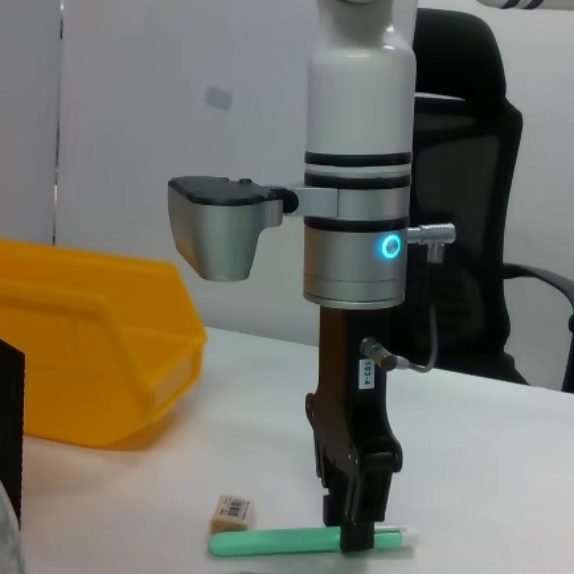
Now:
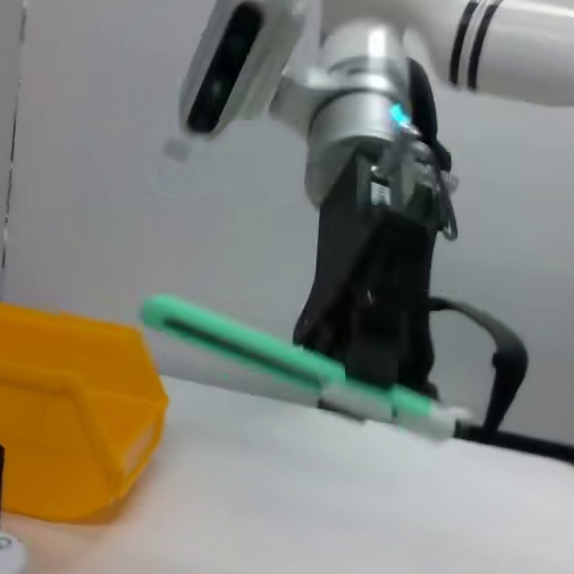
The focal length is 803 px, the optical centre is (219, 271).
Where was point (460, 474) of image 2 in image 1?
[516, 411]
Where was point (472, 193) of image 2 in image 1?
[547, 159]
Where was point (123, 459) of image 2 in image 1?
[155, 383]
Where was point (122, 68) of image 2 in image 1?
[161, 18]
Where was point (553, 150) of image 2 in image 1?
out of view
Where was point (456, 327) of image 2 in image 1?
[534, 299]
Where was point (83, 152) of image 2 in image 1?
[126, 107]
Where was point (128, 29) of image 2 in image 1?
out of view
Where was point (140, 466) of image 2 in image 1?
[176, 395]
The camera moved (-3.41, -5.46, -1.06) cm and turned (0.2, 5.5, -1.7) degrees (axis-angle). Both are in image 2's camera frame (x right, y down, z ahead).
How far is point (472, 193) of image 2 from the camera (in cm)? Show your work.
In image 1: (547, 159)
Lens distortion: small
With the camera's turn undone = (547, 159) rotated by (-0.2, -5.5, 1.7) degrees = (463, 174)
Shift in y = 174 - 193 = -19 px
Pixels from centre = 174 - 271 = -97 px
Depth = (focal length × move down - pixels from centre × move ahead) / shift = (803 × (-5.46) - (-97) × (-1.06)) / (-19) = (-4384.38 - 102.82) / (-19) = -4487.2 / (-19) = 236.2 cm
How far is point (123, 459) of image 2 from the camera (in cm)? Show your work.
In image 1: (155, 383)
Lens distortion: small
With the camera's turn undone = (155, 383) rotated by (-0.2, -5.5, 1.7) degrees = (73, 384)
Shift in y = 384 - 459 = -75 px
Pixels from centre = 384 - 271 = 113 px
Depth = (focal length × move down - pixels from centre × move ahead) / shift = (803 × (-5.46) - 113 × (-1.06)) / (-75) = (-4384.38 - (-119.78)) / (-75) = -4264.6 / (-75) = 56.9 cm
